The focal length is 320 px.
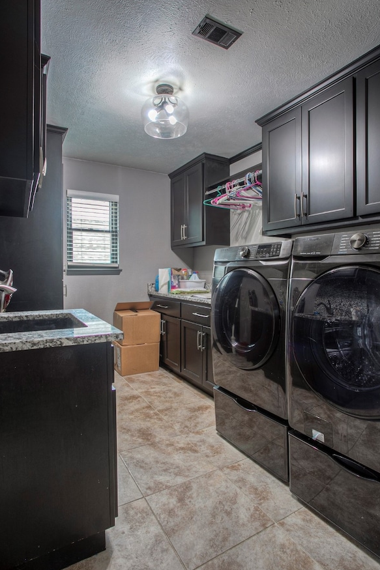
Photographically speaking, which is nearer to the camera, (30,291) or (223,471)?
(223,471)

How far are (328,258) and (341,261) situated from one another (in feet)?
0.22

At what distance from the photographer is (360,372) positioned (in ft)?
4.46

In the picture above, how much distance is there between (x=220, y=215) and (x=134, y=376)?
205 centimetres

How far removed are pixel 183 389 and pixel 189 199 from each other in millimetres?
2159

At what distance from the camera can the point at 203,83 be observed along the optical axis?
7.15ft

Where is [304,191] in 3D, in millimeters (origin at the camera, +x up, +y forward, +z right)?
(666, 2272, 819)

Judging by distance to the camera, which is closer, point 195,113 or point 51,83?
point 51,83

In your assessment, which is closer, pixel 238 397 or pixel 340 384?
pixel 340 384

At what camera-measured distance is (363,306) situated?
135cm

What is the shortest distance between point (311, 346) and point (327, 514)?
2.56 ft

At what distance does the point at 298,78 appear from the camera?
2.11 metres

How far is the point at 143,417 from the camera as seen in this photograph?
2.61 m

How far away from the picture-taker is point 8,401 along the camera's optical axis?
116 centimetres

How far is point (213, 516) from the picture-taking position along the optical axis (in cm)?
157

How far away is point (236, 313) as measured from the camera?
2086 mm

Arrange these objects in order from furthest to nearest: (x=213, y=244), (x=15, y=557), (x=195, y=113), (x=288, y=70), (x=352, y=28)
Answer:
(x=213, y=244), (x=195, y=113), (x=288, y=70), (x=352, y=28), (x=15, y=557)

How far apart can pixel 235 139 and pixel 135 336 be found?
231 centimetres

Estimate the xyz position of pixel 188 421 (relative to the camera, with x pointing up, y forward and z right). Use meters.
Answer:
(-1.07, 2.53, -0.01)

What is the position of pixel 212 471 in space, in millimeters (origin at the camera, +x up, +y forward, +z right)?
(-1104, 1920, 136)

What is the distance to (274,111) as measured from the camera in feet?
8.21

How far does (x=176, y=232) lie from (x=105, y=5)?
270 cm

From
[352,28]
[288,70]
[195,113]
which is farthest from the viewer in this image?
[195,113]
